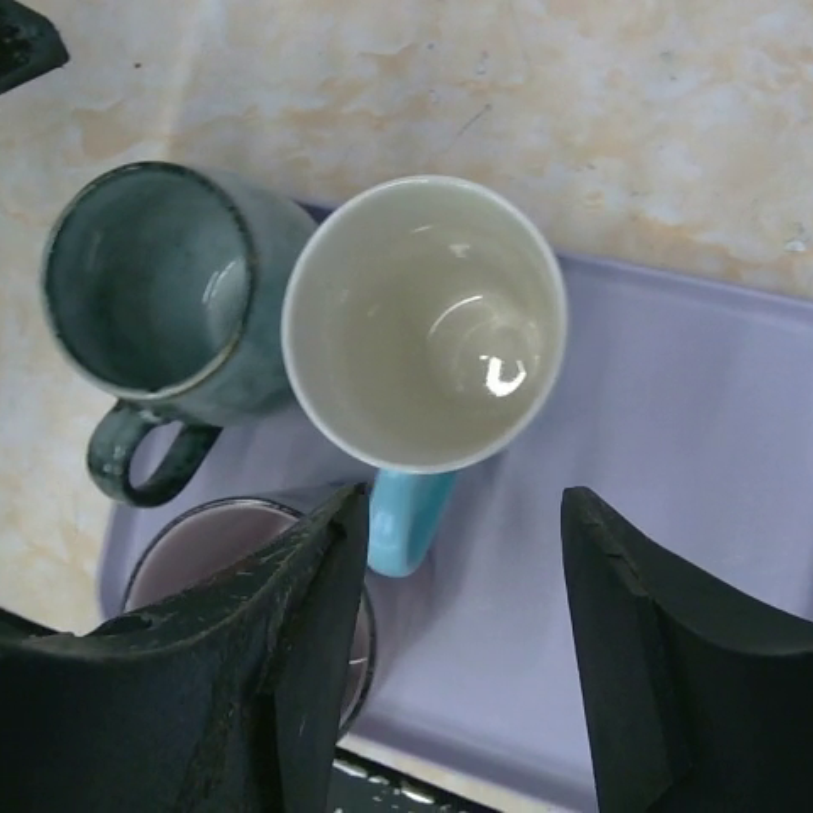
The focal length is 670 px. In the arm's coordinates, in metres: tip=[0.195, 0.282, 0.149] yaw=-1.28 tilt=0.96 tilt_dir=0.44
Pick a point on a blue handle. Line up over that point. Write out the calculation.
Blue handle: at (405, 524)
Spot straight below the gripper: (533, 482)
Error right in the image ≈ -0.027 m
Error up in the image ≈ -0.010 m
Image right, in the arm's axes = (cos(yaw), sin(yaw)) = (cos(-1.28), sin(-1.28)) = (0.287, -0.958)
Image up, in the arm's axes = (-sin(yaw), cos(yaw)) = (0.958, 0.287)
Move = error right × image right + error up × image up = -0.027 × (0.287, -0.958) + (-0.010) × (0.958, 0.287) = (-0.017, 0.023) m
Target = tip + move = (0.195, 0.282) + (-0.017, 0.023) = (0.178, 0.305) m
Length of the move = √((-0.017)² + 0.023²) = 0.029 m
Lined up already (within 0.02 m)? 0.029 ≥ 0.02, so no
